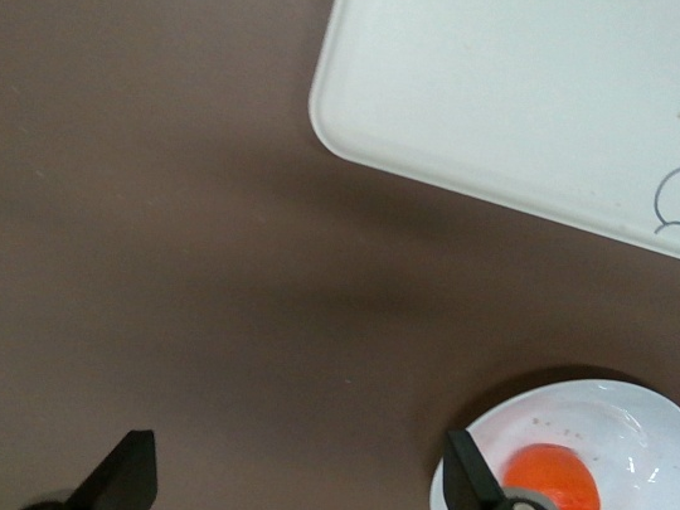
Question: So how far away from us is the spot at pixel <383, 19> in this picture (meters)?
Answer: 0.304 m

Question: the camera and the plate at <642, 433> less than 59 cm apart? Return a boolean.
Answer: True

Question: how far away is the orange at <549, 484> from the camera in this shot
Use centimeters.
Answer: 38.5 cm

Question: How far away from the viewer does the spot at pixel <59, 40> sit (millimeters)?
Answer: 304 mm

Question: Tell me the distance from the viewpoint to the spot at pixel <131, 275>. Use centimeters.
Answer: 36.3 cm

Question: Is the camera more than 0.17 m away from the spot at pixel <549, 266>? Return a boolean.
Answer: True

